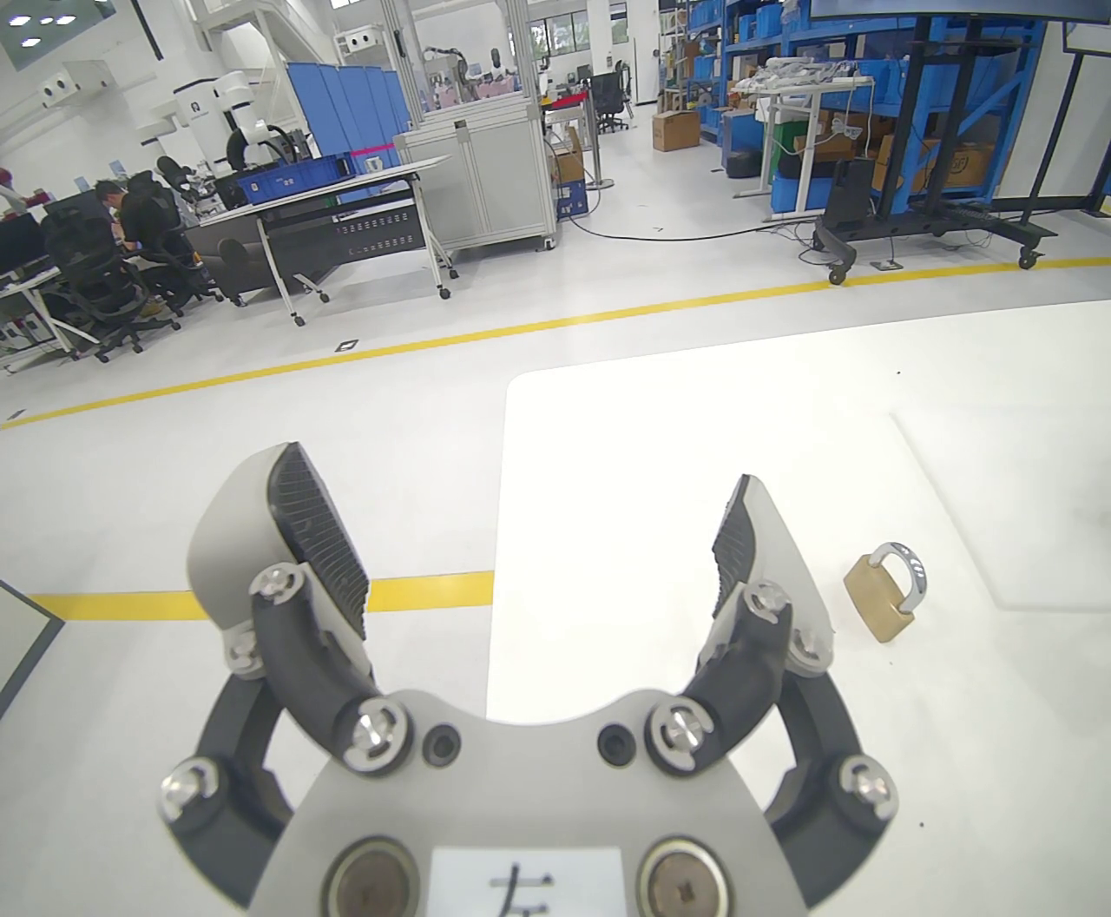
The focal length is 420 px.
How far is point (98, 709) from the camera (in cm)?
107.8
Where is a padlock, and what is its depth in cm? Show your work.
Position in the image: (879, 594)
Edges: (868, 554), (911, 622)
Span in the image = √((911 − 868)² + (622 − 554)²) = 80 px
Physical span ≈ 4.4 cm
Distance from the camera = focal length × physical span ÷ span in the image = 420 × 4.4 ÷ 80 = 23.1 cm
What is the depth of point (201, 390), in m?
2.451
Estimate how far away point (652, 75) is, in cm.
644.9
